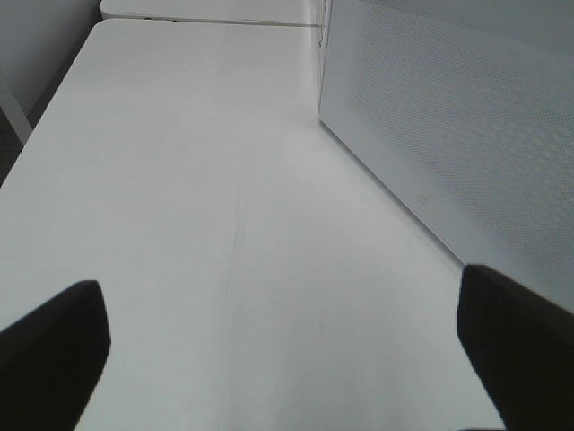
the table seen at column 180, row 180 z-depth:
48.2cm
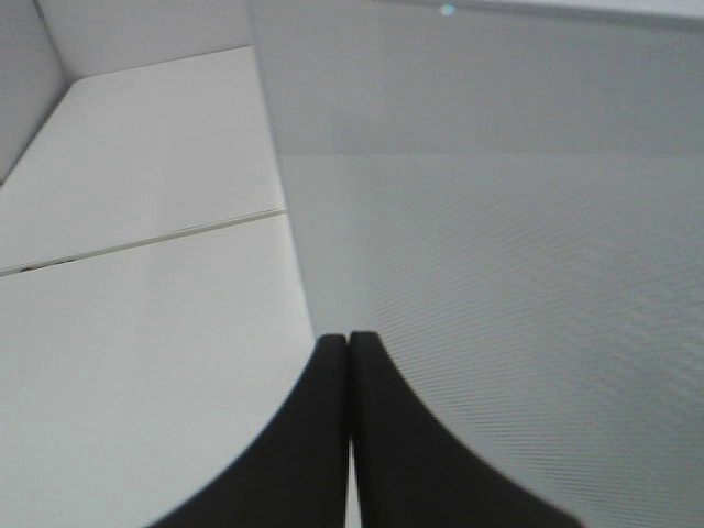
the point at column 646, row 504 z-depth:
17.5cm
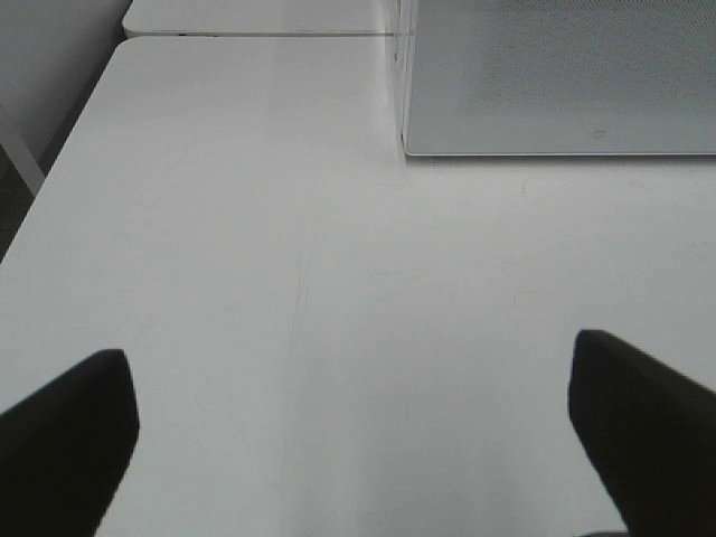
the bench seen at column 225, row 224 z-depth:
49.5cm
